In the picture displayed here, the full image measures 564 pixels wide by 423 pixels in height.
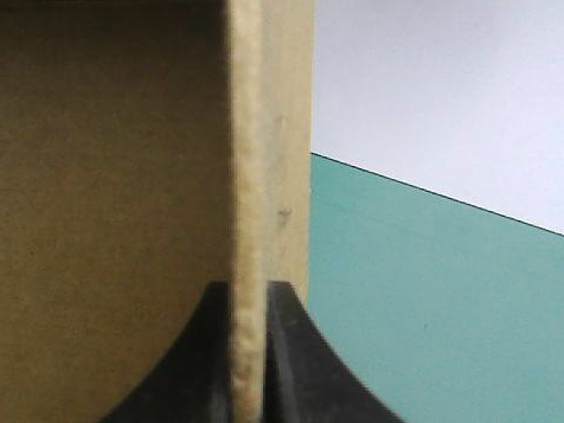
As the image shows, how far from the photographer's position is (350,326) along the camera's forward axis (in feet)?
1.716

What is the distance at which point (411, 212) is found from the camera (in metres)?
0.587

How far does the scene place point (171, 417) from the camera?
73 millimetres

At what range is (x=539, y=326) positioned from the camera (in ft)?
1.739

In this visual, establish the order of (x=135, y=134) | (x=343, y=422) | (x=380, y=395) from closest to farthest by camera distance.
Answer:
(x=343, y=422) → (x=135, y=134) → (x=380, y=395)

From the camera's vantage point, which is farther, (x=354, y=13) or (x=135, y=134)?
(x=354, y=13)

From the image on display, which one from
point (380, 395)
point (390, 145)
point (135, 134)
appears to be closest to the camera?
point (135, 134)

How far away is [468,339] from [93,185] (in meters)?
0.397

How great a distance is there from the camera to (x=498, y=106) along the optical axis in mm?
1762

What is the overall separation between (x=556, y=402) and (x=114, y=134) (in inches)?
17.16

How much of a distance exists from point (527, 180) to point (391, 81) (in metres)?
0.488

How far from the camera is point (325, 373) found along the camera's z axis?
3.41 inches

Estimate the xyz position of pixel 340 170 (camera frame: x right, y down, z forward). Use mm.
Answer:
(61, -43, 612)

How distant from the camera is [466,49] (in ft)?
6.216

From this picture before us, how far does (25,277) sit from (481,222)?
1.508 ft

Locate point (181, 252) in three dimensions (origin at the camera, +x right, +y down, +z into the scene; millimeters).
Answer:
(-37, 15, 217)

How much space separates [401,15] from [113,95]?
1931mm

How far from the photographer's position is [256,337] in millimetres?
99

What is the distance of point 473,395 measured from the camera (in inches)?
19.60

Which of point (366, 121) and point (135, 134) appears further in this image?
point (366, 121)

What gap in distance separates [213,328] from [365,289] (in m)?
0.455

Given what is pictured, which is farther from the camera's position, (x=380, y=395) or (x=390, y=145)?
(x=390, y=145)

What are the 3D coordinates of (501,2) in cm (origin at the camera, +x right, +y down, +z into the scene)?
(74.9, -71.5, 202.6)
